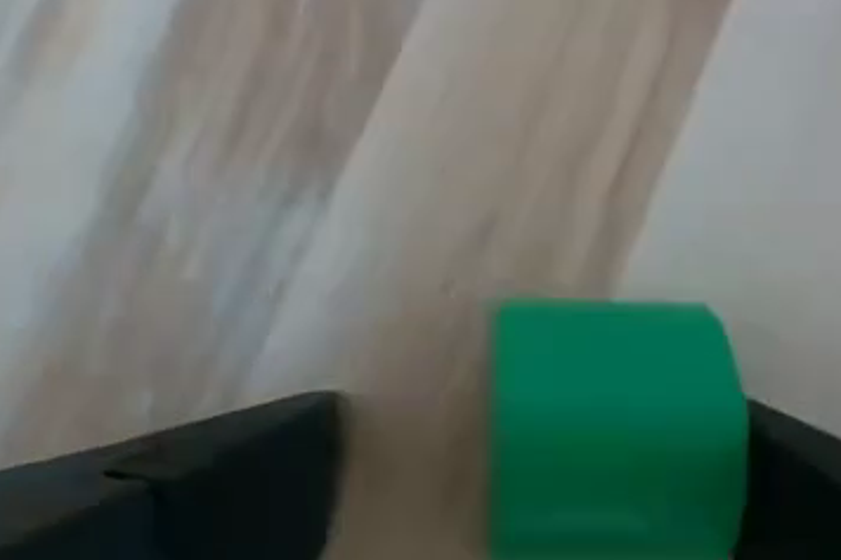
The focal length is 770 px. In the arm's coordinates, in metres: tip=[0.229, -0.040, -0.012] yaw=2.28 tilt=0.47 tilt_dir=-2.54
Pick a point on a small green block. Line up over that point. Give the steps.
Small green block: at (613, 433)
Where the gripper would land: (517, 429)
Gap right in the image ≈ 0.008 m
Gap up in the image ≈ 0.001 m
Image right, in the arm's axes = (cos(yaw), sin(yaw)) = (cos(2.28), sin(2.28)) = (-0.651, 0.759)
Image up, in the arm's axes = (-sin(yaw), cos(yaw)) = (-0.759, -0.651)
Move = gap right × image right + gap up × image up = 0.008 × (-0.651, 0.759) + 0.001 × (-0.759, -0.651) = (-0.006, 0.005) m
Goal = tip + move = (0.229, -0.040) + (-0.006, 0.005) = (0.223, -0.035) m
Length of the move = √((-0.006)² + 0.005²) = 0.008 m
Lined up already (within 0.02 m)? 0.008 < 0.02, so yes
